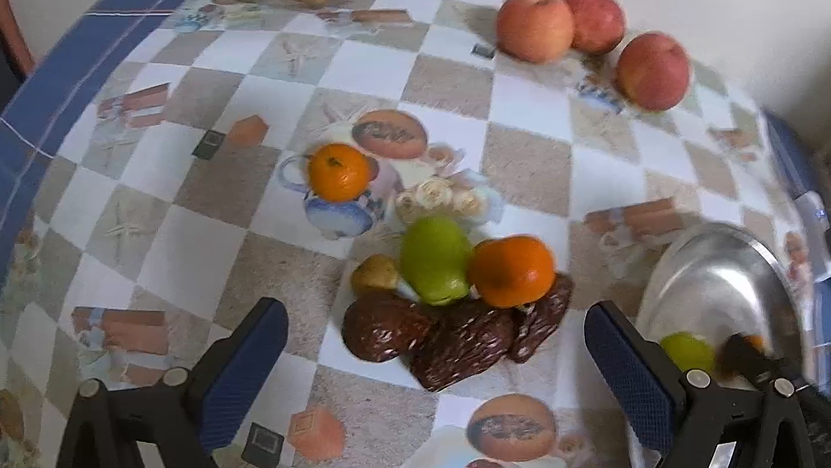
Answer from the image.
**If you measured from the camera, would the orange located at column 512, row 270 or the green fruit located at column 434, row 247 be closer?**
The orange.

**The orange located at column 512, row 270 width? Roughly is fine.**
About 4 cm.

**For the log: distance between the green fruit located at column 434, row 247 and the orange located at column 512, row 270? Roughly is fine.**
About 4 cm.

